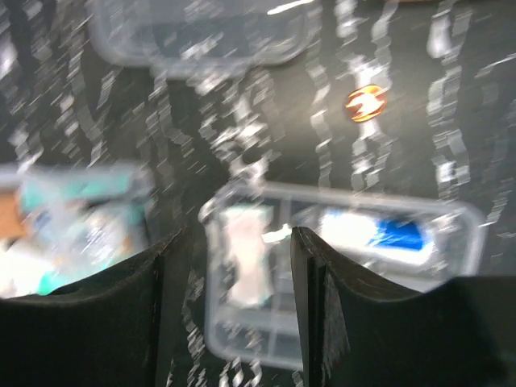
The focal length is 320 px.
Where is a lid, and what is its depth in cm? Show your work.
Pixel: (181, 38)
Endpoints: (91, 39), (310, 39)
Apparent span = 310 - 91 = 219 px
Physical span ~ 18.8 cm
Depth = focal length * physical span / apparent span = 320 * 18.8 / 219 = 27.5 cm
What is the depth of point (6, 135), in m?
0.30
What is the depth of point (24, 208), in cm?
25.6
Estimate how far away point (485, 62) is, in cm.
23.5
